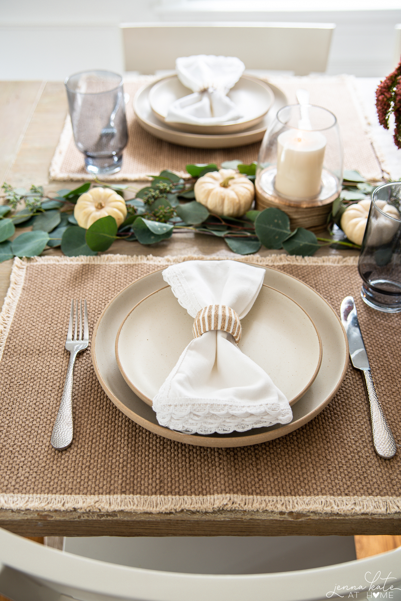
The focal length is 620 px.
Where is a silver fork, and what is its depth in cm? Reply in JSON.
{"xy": [67, 397], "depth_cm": 67.3}
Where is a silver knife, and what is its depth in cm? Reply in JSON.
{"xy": [364, 365], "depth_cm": 70.9}
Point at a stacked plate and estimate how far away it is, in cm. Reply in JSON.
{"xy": [264, 339], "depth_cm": 70.1}
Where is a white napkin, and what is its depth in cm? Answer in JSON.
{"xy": [218, 358], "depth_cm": 64.0}
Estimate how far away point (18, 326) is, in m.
0.769
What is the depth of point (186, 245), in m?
0.914
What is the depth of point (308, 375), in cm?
64.4
